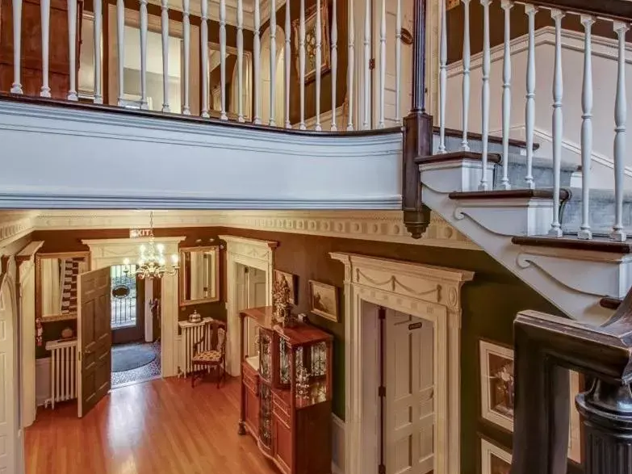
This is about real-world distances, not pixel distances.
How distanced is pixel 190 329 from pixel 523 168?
5.68 meters

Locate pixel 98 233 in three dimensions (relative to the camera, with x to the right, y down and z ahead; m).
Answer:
(-3.12, -0.05, 5.43)

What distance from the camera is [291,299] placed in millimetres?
4426

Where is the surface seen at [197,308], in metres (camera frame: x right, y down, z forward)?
(-1.99, 1.19, 6.38)

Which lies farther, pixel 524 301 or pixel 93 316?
pixel 93 316

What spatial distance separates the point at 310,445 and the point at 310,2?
15.0 feet

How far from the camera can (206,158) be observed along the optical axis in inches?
60.9

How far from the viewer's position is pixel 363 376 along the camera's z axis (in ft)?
11.6

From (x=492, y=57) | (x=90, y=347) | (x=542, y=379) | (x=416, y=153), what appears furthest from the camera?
(x=90, y=347)

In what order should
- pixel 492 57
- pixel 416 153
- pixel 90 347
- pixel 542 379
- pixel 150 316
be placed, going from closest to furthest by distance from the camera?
1. pixel 542 379
2. pixel 416 153
3. pixel 492 57
4. pixel 90 347
5. pixel 150 316

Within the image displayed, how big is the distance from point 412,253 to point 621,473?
257cm

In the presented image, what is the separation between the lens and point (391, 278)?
3111mm

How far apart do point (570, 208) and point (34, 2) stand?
9.99 ft

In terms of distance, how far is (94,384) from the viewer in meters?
5.25

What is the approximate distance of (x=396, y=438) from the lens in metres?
3.64

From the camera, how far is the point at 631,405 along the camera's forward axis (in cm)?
45

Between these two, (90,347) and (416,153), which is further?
(90,347)

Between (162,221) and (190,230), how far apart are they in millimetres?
478

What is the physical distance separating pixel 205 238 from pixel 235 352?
6.32ft

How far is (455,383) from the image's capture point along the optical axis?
2681 millimetres

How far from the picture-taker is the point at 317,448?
376cm

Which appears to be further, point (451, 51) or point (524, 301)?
point (451, 51)

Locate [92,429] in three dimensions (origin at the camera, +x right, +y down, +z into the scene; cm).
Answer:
(-278, 239, 472)
